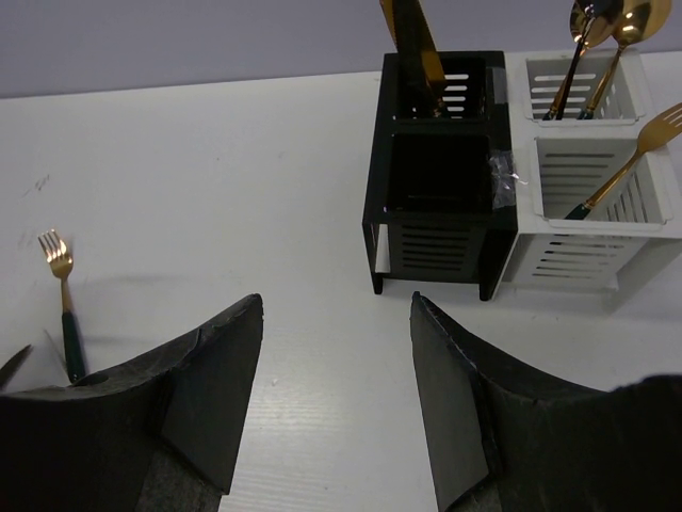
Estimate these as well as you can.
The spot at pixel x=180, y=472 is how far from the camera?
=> It's 0.080 m away.
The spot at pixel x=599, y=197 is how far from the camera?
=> It's 0.324 m away.
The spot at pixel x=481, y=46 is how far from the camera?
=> It's 0.529 m away.
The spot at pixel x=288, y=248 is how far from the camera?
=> It's 0.450 m away.
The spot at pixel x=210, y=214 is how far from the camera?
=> It's 0.484 m away.
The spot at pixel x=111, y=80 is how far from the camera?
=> It's 0.613 m away.
